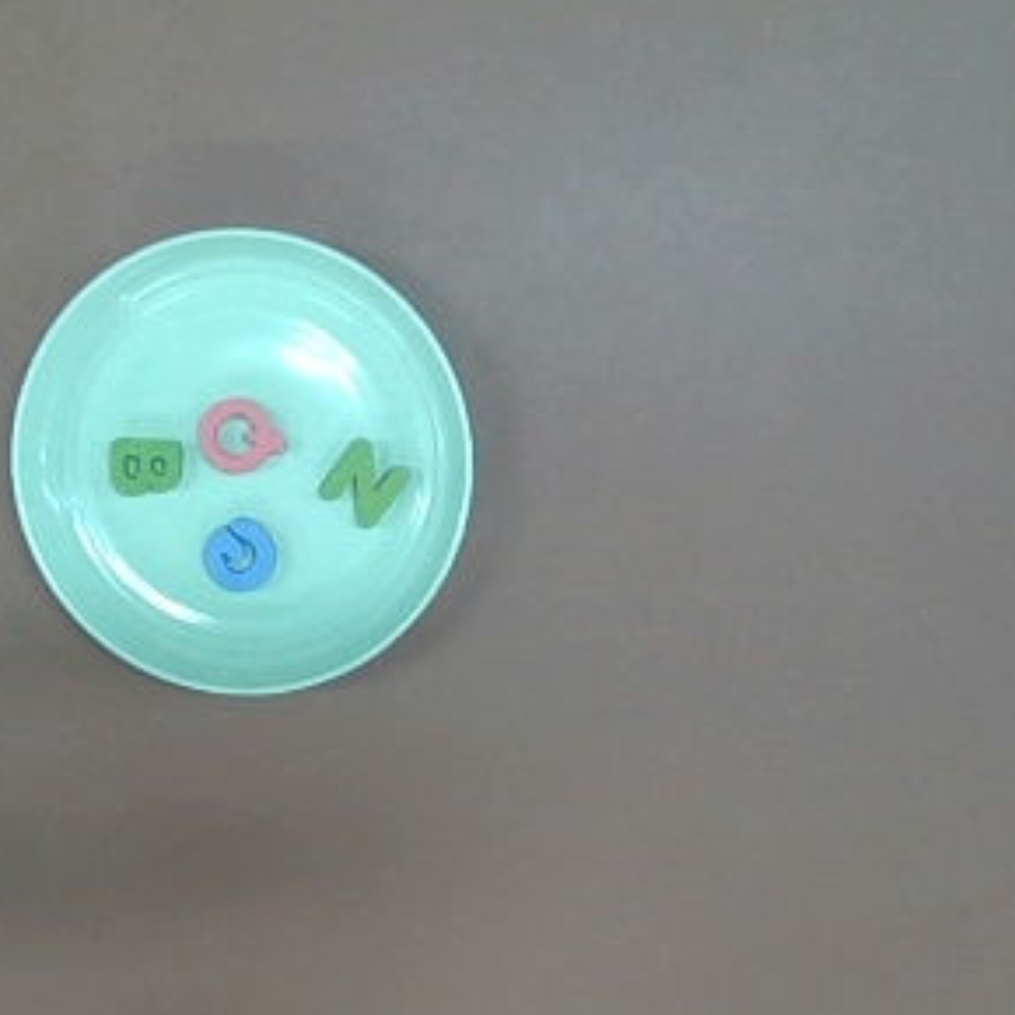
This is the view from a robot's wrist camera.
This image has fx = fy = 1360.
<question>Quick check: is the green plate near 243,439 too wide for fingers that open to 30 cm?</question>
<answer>Nope.</answer>
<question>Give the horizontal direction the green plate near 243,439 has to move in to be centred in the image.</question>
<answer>Right.</answer>
